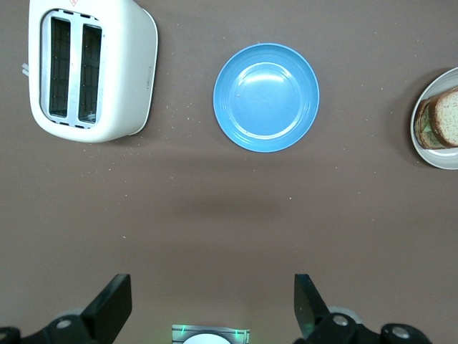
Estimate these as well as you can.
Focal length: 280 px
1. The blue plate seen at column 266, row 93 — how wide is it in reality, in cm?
About 19.7 centimeters across.
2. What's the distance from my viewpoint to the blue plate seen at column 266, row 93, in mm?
533 millimeters or so.
